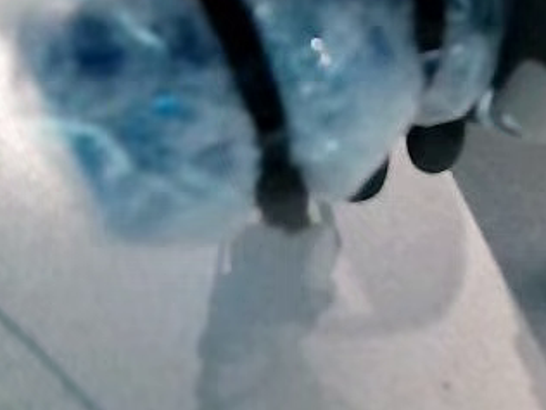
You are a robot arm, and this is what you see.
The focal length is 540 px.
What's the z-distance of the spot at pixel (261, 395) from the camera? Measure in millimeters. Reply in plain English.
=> The distance from the camera to the spot at pixel (261, 395) is 435mm.
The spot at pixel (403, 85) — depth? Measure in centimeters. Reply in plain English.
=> The spot at pixel (403, 85) sits 8.5cm from the camera.
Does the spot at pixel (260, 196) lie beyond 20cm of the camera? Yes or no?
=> no
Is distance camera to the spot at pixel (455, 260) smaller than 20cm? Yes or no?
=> no
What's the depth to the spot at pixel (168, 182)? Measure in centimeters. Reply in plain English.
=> The spot at pixel (168, 182) is at a depth of 9.0cm.
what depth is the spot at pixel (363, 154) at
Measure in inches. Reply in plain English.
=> From the viewpoint of this photo, the spot at pixel (363, 154) is 3.5in away.
